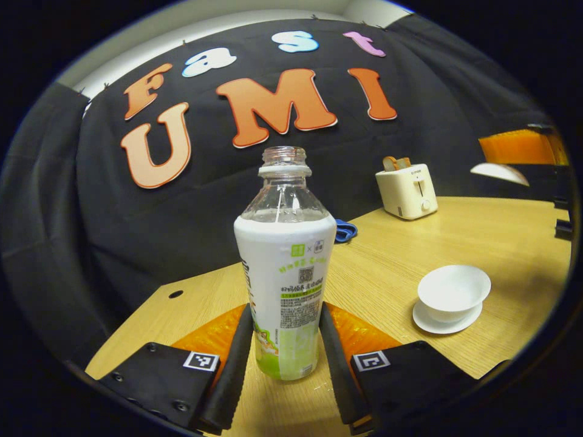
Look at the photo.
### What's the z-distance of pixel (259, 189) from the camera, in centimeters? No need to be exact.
53

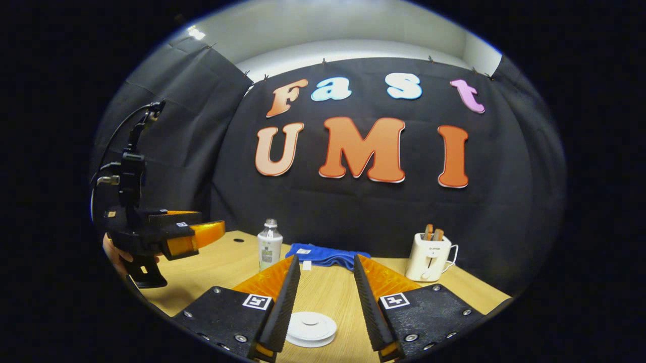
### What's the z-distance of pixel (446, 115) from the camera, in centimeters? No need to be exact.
49

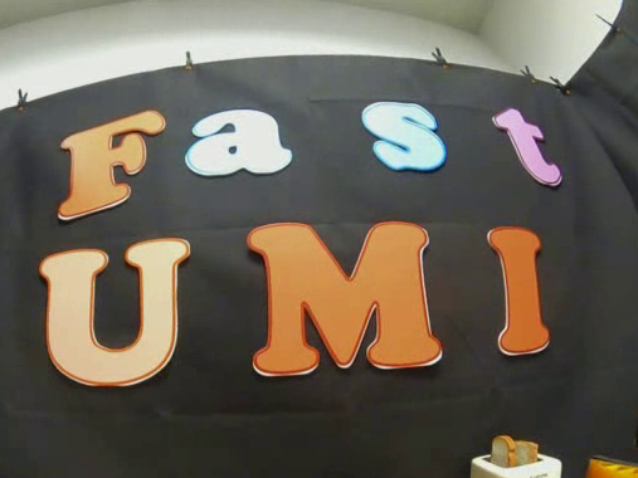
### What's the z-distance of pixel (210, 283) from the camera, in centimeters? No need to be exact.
64

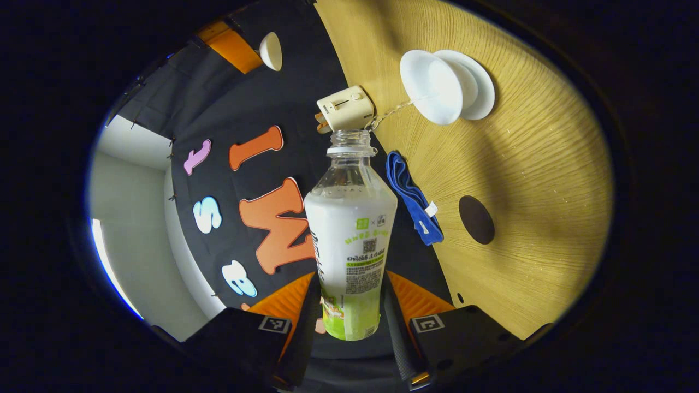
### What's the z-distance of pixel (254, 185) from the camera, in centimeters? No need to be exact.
59

